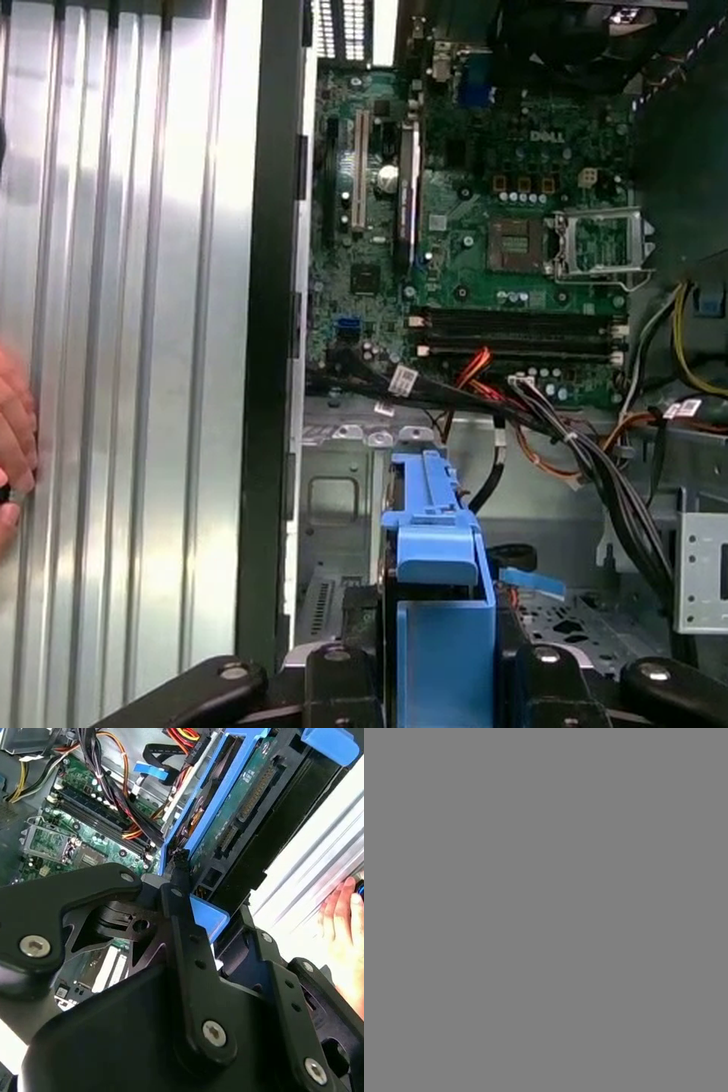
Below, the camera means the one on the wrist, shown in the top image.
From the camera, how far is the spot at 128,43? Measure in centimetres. 46.6
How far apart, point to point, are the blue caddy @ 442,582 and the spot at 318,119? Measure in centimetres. 39.1
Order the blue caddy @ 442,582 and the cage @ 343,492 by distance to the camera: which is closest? blue caddy
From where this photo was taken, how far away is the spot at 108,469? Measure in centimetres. 45.2
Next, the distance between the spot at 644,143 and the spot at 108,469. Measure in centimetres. 46.3
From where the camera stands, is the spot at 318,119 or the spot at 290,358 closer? spot at 290,358
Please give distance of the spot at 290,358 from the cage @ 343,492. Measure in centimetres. 19.1
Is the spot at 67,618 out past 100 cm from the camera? No
